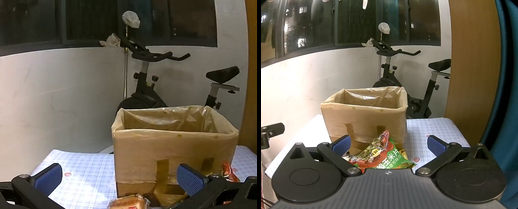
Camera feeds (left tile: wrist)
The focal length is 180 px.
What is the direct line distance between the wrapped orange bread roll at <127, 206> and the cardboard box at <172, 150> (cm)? ~15.7 cm.
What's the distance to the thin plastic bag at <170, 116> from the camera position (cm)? ~50.7 cm.
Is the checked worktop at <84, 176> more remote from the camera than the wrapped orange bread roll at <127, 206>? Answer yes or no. Yes.
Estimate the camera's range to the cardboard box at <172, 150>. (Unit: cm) ~33.4 cm.
